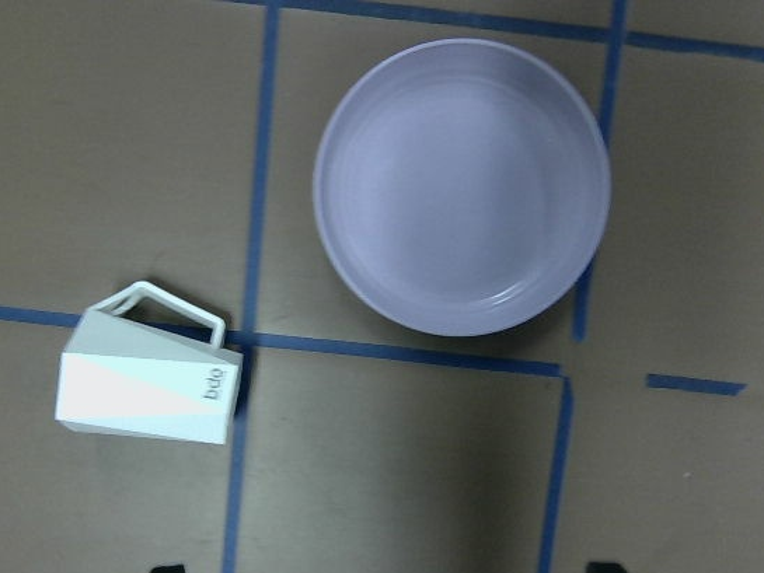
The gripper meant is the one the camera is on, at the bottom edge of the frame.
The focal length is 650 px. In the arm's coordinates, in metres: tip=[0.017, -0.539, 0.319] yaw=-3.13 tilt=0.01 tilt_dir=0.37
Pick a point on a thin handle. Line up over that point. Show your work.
Thin handle: at (140, 290)
Going straight down, the gripper lands at: (360, 368)
Offset right in the image ≈ -0.157 m
Offset up in the image ≈ 0.059 m
Image right, in the arm's axes = (cos(yaw), sin(yaw)) = (cos(-3.13), sin(-3.13)) = (-1.000, -0.012)
Image up, in the arm's axes = (-sin(yaw), cos(yaw)) = (0.012, -1.000)
Move = offset right × image right + offset up × image up = -0.157 × (-1.000, -0.012) + 0.059 × (0.012, -1.000) = (0.158, -0.057) m
New position = tip + move = (0.017, -0.539) + (0.158, -0.057) = (0.175, -0.596) m
Length of the move = √(0.158² + (-0.057)²) = 0.168 m
Lined up before moving (within 0.02 m)? 0.168 ≥ 0.02, so no
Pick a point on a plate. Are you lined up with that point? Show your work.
Plate: at (461, 174)
Going straight down, the gripper lands at: (360, 368)
Offset right in the image ≈ 0.073 m
Offset up in the image ≈ 0.139 m
Image right, in the arm's axes = (cos(yaw), sin(yaw)) = (cos(-3.13), sin(-3.13)) = (-1.000, -0.012)
Image up, in the arm's axes = (-sin(yaw), cos(yaw)) = (0.012, -1.000)
Move = offset right × image right + offset up × image up = 0.073 × (-1.000, -0.012) + 0.139 × (0.012, -1.000) = (-0.071, -0.140) m
New position = tip + move = (0.017, -0.539) + (-0.071, -0.140) = (-0.054, -0.679) m
Length of the move = √((-0.071)² + (-0.140)²) = 0.157 m
Lined up (within 0.02 m)? 0.157 ≥ 0.02, so no
